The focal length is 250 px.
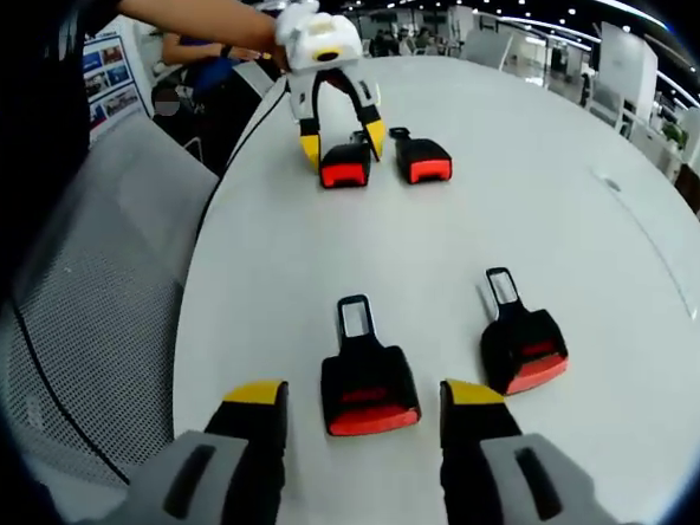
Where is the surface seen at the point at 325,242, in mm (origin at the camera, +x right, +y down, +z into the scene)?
(-21, -17, 215)

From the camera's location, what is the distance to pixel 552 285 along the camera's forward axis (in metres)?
0.15

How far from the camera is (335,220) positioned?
0.23 metres

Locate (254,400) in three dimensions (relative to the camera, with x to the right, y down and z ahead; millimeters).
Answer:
(-39, 55, 84)

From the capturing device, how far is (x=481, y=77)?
657 millimetres

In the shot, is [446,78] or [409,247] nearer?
[409,247]

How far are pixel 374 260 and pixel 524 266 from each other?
12.5cm

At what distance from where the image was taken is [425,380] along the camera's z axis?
0.13 m

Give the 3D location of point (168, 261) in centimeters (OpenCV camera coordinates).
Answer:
(-21.2, -0.3, 23.6)

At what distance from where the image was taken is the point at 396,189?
246 mm

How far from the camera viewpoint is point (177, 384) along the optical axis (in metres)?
0.15

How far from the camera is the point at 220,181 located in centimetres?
34.3

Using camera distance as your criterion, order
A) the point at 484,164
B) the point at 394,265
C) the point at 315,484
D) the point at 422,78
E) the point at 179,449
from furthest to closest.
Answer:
1. the point at 422,78
2. the point at 484,164
3. the point at 394,265
4. the point at 315,484
5. the point at 179,449

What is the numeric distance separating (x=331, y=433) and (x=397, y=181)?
237 mm

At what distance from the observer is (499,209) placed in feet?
0.68

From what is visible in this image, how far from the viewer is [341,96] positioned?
1.765 ft

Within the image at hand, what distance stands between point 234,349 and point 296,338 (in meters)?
0.05

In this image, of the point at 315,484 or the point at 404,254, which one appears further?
the point at 404,254

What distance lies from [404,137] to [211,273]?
294mm

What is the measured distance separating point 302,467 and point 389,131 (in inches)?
15.69

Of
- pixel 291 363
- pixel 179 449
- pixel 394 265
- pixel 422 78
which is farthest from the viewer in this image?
pixel 422 78

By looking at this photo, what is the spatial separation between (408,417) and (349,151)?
0.25m

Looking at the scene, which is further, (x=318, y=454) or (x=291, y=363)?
(x=291, y=363)
